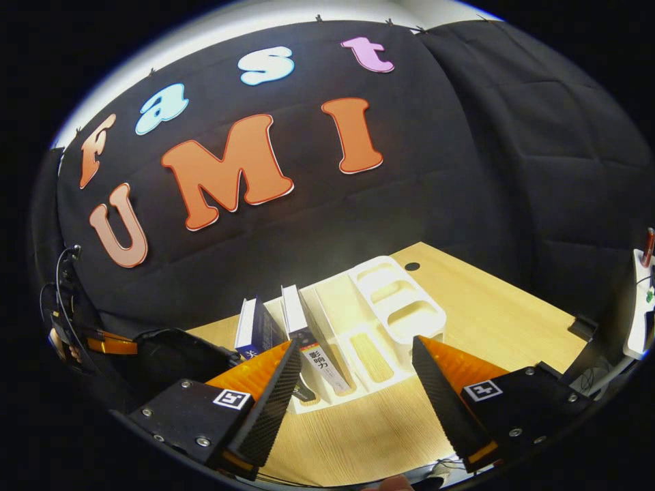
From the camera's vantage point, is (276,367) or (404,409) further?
(404,409)

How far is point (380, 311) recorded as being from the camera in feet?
1.235

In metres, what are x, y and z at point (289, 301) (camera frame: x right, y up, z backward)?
(-0.065, -0.106, -0.352)

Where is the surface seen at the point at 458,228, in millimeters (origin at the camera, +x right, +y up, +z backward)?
(594, 95, -862)

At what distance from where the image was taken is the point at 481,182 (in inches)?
31.13

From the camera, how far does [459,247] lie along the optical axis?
0.912 meters

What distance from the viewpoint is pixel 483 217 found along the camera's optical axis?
0.863 meters

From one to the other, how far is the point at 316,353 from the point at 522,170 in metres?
0.943

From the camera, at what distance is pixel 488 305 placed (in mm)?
416

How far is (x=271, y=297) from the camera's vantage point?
78.0cm

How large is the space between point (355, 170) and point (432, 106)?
456mm

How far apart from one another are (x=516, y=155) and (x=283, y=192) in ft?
2.860

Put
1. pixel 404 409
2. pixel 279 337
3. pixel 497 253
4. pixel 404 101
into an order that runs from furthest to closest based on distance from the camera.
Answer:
pixel 497 253, pixel 404 101, pixel 279 337, pixel 404 409

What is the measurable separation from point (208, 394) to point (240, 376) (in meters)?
0.030

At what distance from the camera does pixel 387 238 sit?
0.794m

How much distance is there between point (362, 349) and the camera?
46.3cm
